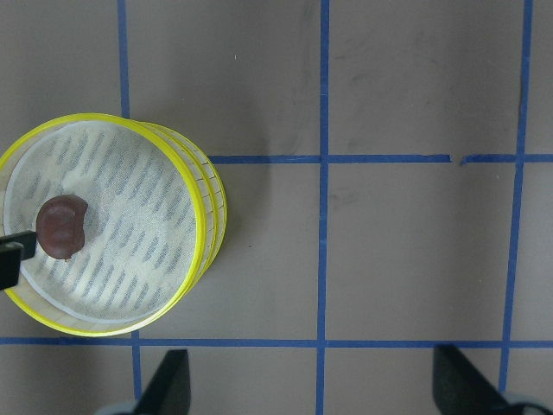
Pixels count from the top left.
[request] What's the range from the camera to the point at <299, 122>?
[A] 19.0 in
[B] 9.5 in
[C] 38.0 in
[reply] [A] 19.0 in
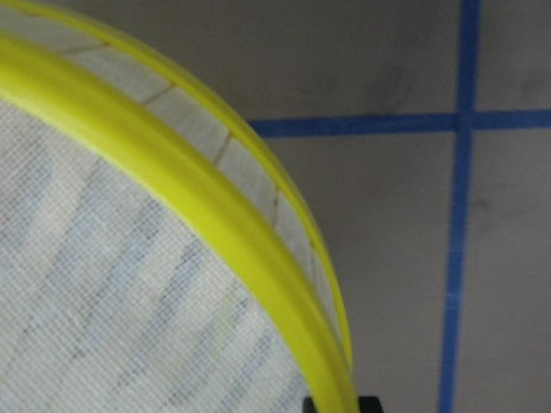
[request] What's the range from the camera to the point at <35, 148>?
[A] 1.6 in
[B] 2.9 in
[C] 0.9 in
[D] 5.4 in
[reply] [D] 5.4 in
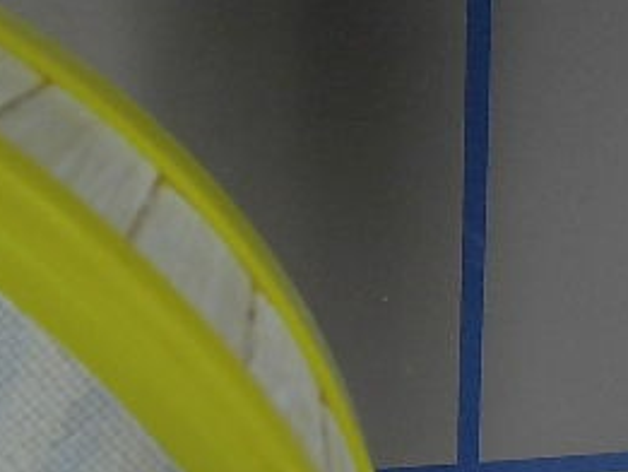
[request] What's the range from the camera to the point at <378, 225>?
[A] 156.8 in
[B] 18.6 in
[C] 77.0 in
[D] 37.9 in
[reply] [B] 18.6 in
